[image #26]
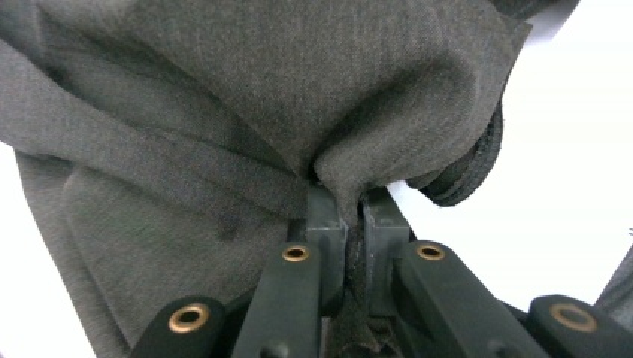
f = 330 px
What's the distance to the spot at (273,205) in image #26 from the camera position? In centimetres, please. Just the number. 12.2
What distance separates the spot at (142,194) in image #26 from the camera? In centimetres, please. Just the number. 12.8
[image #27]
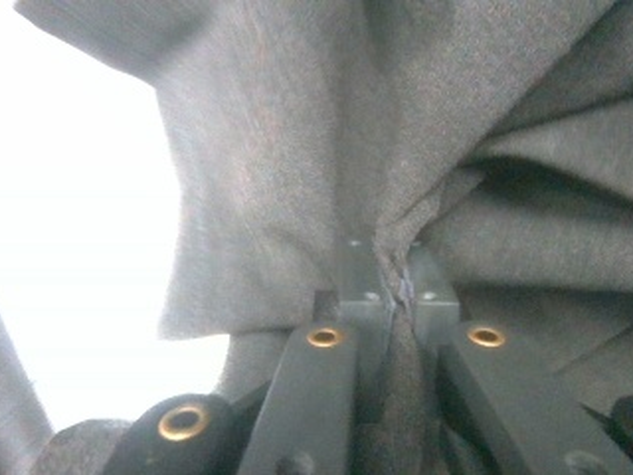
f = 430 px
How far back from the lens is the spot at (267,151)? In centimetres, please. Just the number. 10.7
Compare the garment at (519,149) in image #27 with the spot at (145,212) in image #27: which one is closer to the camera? garment at (519,149) in image #27
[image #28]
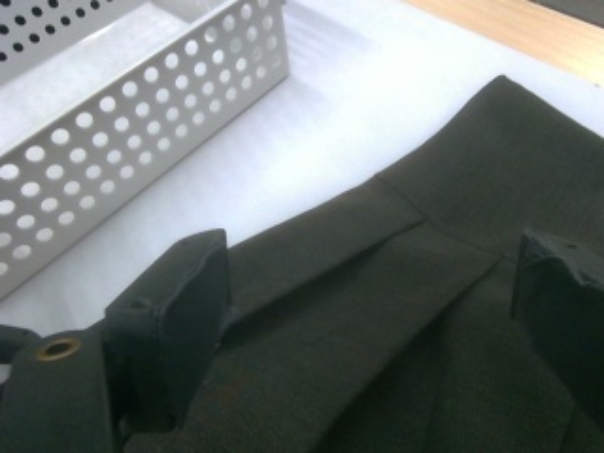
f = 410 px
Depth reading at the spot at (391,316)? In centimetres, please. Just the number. 21.7
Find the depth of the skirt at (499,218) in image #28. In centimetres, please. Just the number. 23.5
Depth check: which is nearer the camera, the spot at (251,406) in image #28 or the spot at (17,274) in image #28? spot at (251,406) in image #28
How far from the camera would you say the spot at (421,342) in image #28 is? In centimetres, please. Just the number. 20.7
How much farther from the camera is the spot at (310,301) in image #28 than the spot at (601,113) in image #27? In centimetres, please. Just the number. 13.2
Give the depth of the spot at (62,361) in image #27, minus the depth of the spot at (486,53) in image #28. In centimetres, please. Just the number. -15.6
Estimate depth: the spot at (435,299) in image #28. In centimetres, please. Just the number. 21.6
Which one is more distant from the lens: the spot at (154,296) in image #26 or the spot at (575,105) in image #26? spot at (575,105) in image #26
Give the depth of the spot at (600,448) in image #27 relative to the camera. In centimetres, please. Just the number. 4.8
